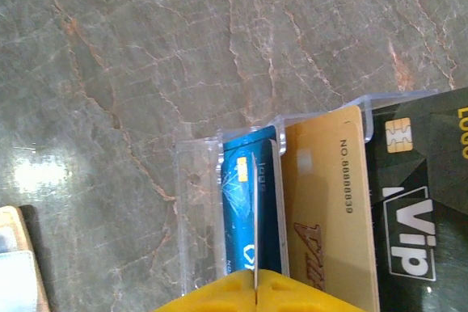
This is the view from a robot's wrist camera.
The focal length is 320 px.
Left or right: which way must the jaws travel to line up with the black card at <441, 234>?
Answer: My answer: right.
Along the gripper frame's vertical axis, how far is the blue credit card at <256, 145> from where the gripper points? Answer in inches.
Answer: The gripper's vertical error to the blue credit card at <256, 145>, expressed in its own frame, is 0.9 inches up.
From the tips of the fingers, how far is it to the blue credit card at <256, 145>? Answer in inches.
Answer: Around 2.3 inches to the blue credit card at <256, 145>.
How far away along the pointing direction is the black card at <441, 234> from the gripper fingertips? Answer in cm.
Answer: That'd be 0.9 centimetres.
